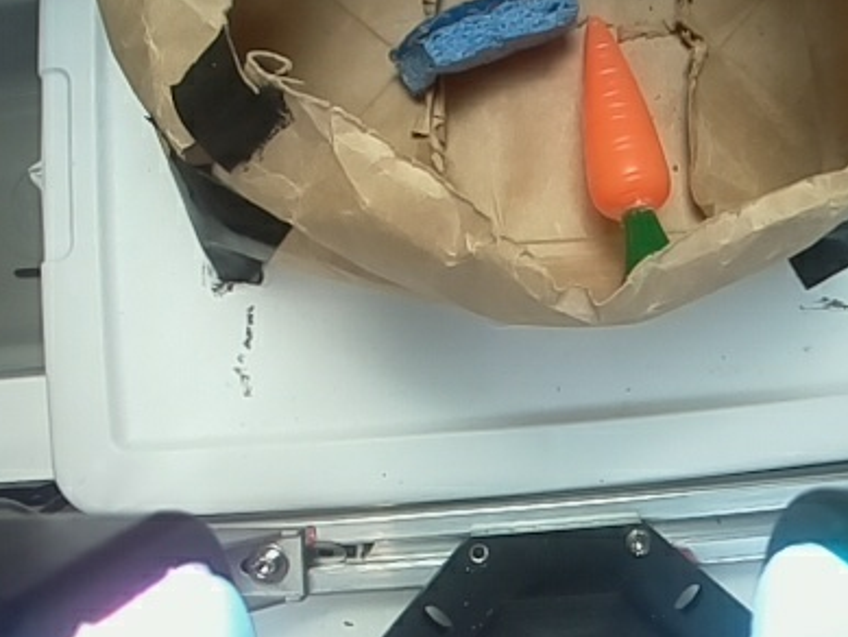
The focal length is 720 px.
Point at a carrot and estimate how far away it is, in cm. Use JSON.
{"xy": [620, 131], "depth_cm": 26.0}
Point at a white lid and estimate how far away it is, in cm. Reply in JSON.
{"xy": [465, 406], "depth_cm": 29.0}
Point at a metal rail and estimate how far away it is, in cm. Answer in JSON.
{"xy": [727, 524], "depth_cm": 28.3}
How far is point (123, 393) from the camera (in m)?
0.29
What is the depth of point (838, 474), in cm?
28.4
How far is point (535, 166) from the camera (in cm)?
29.4
